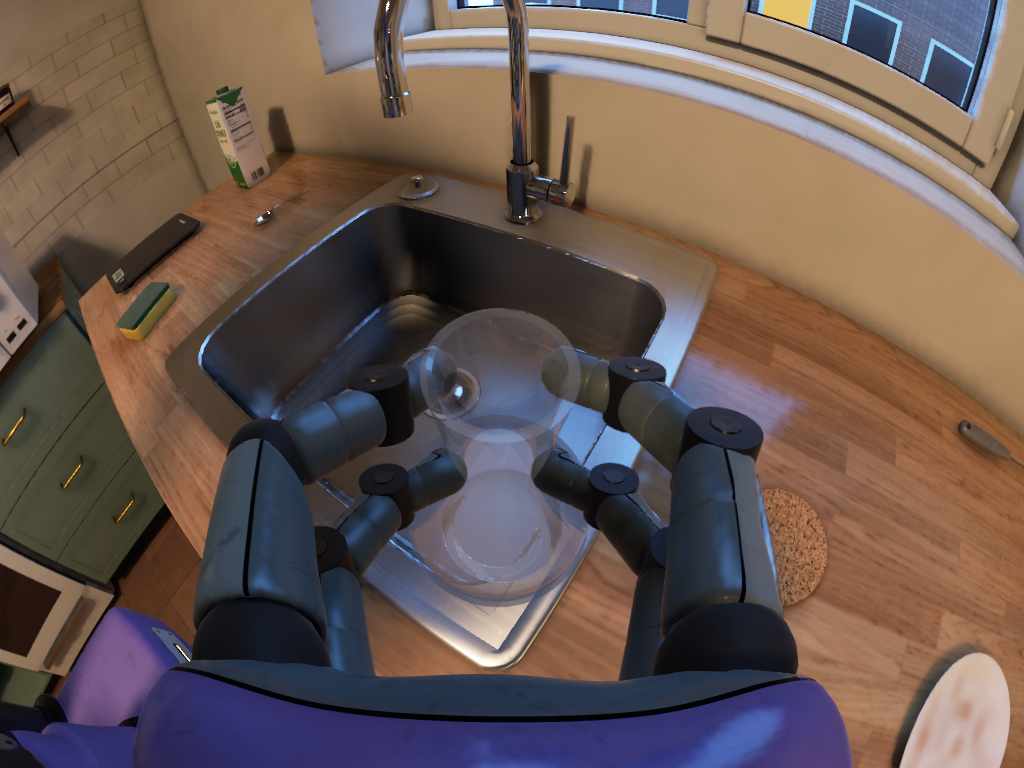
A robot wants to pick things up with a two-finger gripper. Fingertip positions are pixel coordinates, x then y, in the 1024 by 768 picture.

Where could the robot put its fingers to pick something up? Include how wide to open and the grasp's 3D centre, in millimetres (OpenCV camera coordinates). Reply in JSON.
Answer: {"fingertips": [[963, 413], [968, 454]], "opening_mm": 67, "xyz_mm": [570, 62, 298]}

